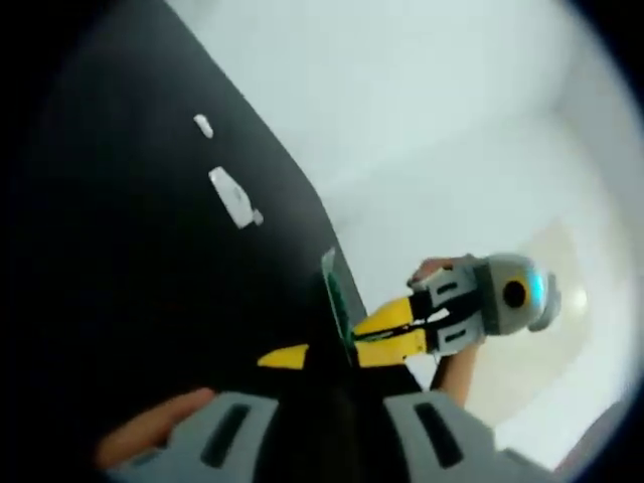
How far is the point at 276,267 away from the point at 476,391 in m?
0.735

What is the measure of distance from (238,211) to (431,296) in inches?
7.08

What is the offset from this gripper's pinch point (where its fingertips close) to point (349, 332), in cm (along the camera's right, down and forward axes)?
(1.5, 1.4, 1.9)

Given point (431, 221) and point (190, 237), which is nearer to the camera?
point (190, 237)

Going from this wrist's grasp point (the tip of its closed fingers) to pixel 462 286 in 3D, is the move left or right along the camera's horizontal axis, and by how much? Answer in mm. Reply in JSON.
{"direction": "right", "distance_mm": 118}

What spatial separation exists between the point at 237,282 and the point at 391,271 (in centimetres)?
58.1

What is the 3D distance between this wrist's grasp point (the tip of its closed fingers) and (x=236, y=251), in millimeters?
91

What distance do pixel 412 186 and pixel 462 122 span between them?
1.254ft

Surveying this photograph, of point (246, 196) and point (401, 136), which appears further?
point (401, 136)

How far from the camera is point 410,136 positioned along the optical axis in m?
0.655

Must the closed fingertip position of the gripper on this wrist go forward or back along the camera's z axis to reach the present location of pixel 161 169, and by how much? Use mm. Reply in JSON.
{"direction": "back", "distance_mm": 26}

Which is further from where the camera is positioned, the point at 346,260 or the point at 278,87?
the point at 346,260

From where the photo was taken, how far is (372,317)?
148mm

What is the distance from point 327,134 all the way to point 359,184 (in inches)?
10.22

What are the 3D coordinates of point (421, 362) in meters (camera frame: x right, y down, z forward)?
(0.273, 0.365, 0.532)

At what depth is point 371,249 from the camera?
2.277 feet

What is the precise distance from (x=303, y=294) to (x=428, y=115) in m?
0.702

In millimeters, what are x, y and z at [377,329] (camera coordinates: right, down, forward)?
(34, 63, 144)

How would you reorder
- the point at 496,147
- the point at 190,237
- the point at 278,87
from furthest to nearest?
the point at 496,147 > the point at 278,87 > the point at 190,237

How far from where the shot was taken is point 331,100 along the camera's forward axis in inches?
17.75

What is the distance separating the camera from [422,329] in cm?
14.4

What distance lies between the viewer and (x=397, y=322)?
0.470ft

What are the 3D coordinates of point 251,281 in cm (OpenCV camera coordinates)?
(-6.4, 3.0, 15.7)

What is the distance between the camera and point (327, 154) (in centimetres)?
62.9

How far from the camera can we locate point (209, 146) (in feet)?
0.547

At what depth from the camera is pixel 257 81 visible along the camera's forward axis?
0.336 meters

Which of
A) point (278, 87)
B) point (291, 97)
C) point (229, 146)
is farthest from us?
point (291, 97)
